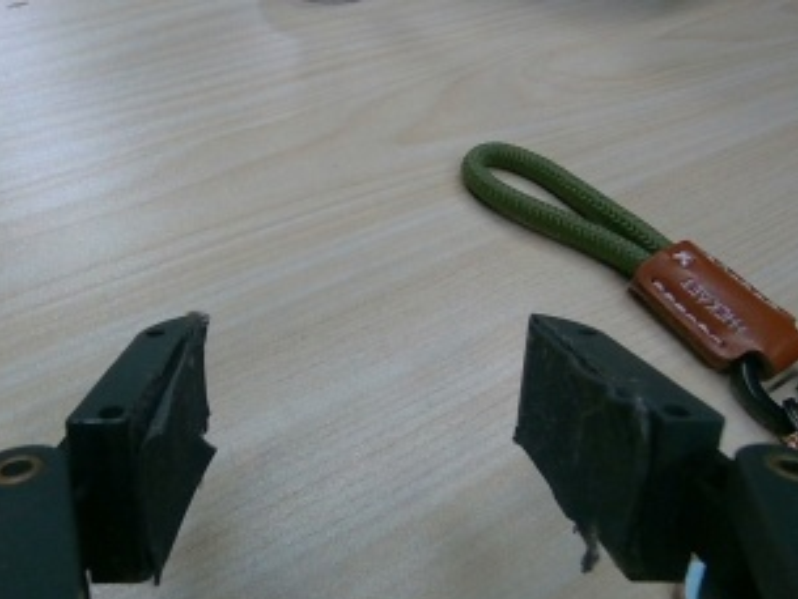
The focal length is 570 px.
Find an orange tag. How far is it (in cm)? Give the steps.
Pixel: (726, 320)
Edge pixels: (691, 343), (747, 284)
Apparent size = √((747 − 691)² + (343 − 284)²) = 81 px
Physical size ≈ 2.1 cm
Distance from the camera = focal length × physical size ÷ apparent size = 570 × 2.1 ÷ 81 = 14.8 cm
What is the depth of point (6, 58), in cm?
21.1
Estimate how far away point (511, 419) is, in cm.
12.9
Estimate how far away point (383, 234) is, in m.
0.17
